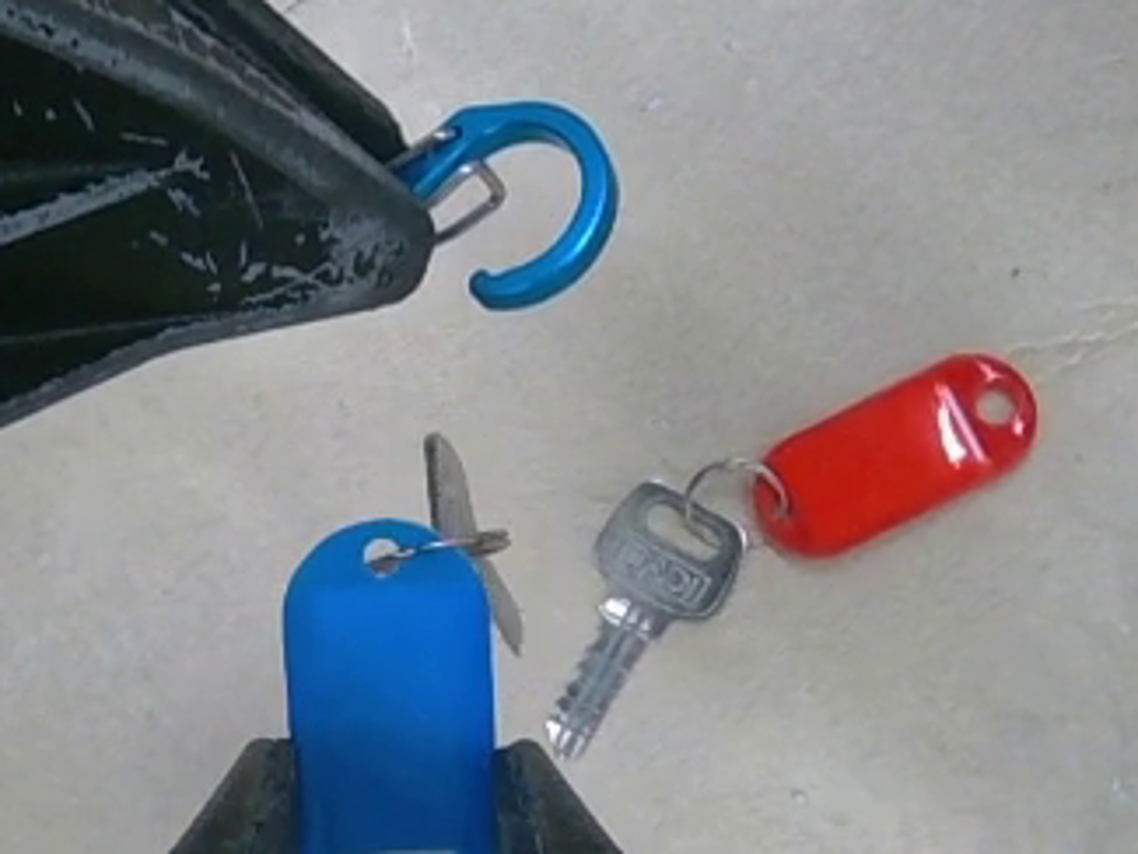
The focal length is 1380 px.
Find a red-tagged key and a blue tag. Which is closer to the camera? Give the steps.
Red-tagged key: at (950, 428), depth: about 23.1 cm
Blue tag: at (390, 656), depth: about 14.5 cm
Depths: 14.5 < 23.1
Closer to the camera: blue tag
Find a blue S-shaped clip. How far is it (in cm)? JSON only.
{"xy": [481, 131], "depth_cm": 14.5}
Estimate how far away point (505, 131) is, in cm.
14.4
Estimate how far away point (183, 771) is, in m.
0.273
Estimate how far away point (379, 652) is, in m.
0.145
